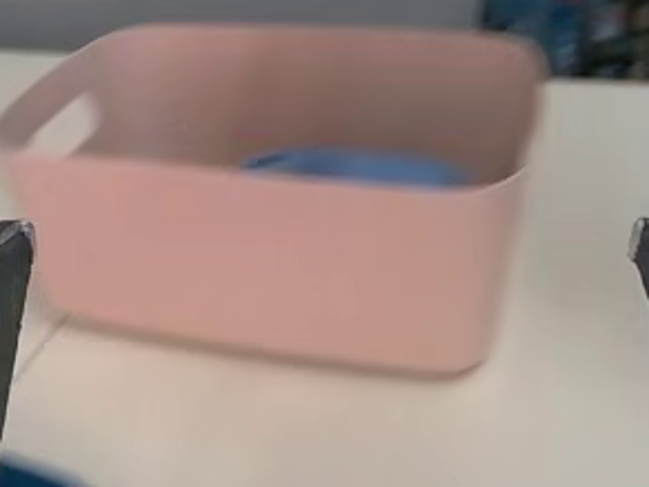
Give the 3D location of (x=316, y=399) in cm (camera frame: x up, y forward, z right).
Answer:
(-6.4, 37.6, -0.4)

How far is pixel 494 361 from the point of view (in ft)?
1.28

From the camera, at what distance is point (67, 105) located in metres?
0.46

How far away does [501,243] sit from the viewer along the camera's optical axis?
349 millimetres

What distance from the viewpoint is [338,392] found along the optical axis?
0.38 metres

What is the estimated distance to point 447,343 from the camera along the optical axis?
14.55 inches

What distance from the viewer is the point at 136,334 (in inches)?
16.26

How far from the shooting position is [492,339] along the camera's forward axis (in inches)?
15.45

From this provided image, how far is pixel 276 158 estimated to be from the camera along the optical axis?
444 mm

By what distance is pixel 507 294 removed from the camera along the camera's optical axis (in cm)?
42.9
